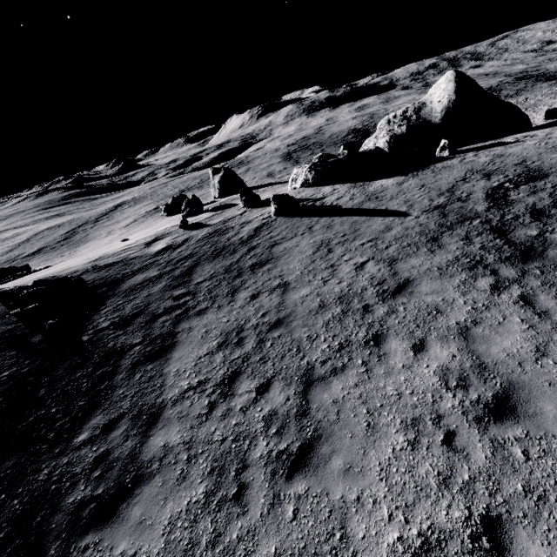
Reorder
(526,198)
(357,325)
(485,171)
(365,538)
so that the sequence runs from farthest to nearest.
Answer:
(485,171) > (526,198) > (357,325) > (365,538)

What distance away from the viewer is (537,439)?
4.93 meters

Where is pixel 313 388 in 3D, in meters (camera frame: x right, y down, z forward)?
(0.87, 2.71, 6.87)

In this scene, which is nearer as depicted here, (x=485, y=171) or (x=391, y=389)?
(x=391, y=389)

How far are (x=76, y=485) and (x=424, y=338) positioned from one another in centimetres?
892

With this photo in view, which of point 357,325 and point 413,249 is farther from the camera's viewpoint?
point 413,249

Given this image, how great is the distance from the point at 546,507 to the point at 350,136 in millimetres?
72416

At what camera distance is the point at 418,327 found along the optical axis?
7629 mm

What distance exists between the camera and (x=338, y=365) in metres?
7.25

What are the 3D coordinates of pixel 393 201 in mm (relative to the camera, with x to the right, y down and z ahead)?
(6208, -4146, 14992)

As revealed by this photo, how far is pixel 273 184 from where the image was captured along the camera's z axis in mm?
37125

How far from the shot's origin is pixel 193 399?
293 inches

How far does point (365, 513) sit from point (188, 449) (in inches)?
153

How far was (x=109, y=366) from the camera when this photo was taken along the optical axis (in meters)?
9.02

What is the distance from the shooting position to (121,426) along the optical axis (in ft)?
23.7

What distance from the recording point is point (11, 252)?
184 feet

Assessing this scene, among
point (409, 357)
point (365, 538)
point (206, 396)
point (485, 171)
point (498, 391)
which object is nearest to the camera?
point (365, 538)

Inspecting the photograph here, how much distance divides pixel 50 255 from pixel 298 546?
194 feet

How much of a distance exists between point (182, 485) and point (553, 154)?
73.0 feet

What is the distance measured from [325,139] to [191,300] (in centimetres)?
6830

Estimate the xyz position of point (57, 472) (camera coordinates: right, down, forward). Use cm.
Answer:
(-513, 450, 647)

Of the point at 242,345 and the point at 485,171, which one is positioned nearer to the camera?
the point at 242,345

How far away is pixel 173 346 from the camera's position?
30.8 ft
